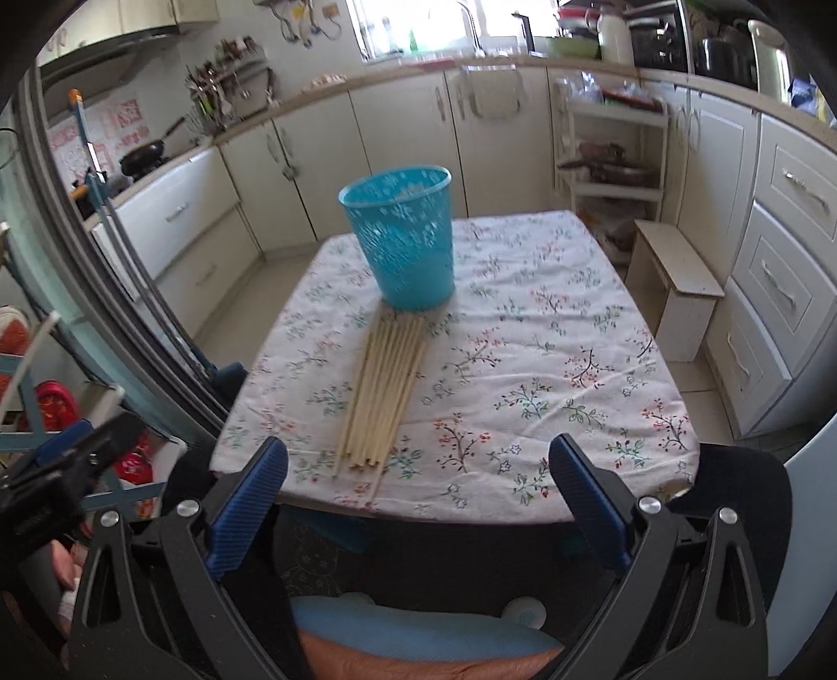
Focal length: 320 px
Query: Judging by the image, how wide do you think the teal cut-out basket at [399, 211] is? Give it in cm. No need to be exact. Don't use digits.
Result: eleven centimetres
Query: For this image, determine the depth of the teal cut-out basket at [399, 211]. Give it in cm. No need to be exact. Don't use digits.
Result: thirty centimetres
